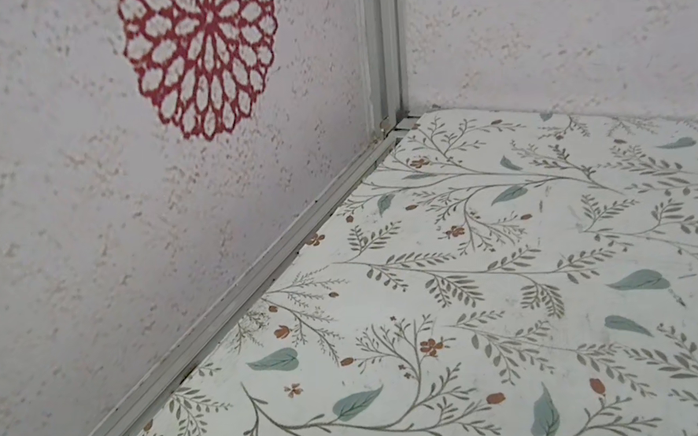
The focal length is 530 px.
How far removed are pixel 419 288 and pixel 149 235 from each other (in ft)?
0.660

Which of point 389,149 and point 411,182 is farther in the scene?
point 389,149

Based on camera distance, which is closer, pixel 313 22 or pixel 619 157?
pixel 619 157

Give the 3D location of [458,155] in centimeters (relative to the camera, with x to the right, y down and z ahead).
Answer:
(9.2, -5.1, 51.4)

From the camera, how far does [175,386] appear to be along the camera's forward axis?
345mm

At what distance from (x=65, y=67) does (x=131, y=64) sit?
0.050m

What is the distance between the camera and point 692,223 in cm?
39.8

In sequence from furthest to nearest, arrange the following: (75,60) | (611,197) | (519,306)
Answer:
(611,197)
(519,306)
(75,60)

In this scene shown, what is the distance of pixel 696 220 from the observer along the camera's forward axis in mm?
399

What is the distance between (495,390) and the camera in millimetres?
302

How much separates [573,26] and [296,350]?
0.397 meters

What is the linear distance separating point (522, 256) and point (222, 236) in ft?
0.784

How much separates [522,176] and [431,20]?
22.0cm

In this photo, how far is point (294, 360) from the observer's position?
334 mm

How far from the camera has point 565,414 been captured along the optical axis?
0.287m

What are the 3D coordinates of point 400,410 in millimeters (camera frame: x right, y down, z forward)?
(26, 101, 297)

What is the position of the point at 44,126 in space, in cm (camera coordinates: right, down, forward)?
(-18.7, -5.3, 30.0)

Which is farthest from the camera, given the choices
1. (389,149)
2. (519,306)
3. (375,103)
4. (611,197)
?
(375,103)

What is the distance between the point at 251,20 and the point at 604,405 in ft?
1.181

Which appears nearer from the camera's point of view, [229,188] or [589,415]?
[589,415]

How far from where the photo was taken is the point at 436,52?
622 millimetres

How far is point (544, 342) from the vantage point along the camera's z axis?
12.85 inches

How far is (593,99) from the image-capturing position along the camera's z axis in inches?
22.47
